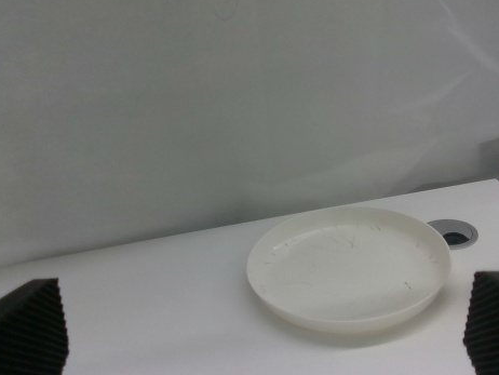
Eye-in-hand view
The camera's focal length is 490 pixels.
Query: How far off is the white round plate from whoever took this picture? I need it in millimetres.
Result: 453 millimetres
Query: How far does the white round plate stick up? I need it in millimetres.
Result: 22 millimetres
